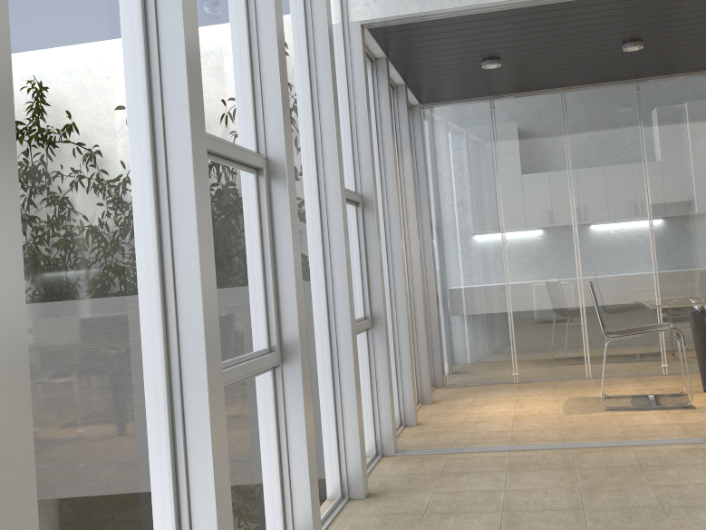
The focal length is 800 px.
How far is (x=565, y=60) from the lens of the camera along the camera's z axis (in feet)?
20.7

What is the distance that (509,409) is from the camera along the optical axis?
6.16 m

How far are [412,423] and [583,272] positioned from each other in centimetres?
252

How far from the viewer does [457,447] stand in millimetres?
4971

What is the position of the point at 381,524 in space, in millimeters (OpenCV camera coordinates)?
(127, 1154, 3631)

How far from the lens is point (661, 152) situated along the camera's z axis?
718cm

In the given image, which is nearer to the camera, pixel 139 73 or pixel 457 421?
pixel 139 73

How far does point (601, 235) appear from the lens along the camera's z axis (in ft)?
24.0

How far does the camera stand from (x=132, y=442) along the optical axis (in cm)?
209

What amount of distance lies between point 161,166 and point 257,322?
929mm

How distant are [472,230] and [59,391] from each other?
19.9 feet

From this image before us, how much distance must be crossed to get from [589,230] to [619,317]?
33.1 inches

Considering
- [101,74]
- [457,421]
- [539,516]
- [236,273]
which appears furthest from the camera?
[457,421]

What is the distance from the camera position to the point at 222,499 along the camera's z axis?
7.62ft

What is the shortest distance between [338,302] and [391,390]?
1.13 meters

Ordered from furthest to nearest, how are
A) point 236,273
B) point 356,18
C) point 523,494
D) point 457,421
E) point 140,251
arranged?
point 457,421
point 356,18
point 523,494
point 236,273
point 140,251

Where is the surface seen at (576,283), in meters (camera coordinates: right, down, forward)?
(2.08, 0.17, 7.39)

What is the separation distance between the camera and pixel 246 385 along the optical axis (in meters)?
2.90

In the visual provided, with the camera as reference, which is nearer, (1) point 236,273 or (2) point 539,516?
(1) point 236,273

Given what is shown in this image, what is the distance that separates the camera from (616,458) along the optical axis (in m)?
4.40

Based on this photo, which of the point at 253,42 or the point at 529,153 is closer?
the point at 253,42

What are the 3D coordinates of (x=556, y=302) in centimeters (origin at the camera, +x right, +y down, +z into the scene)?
(189, 35, 741)

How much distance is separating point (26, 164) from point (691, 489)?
10.7ft
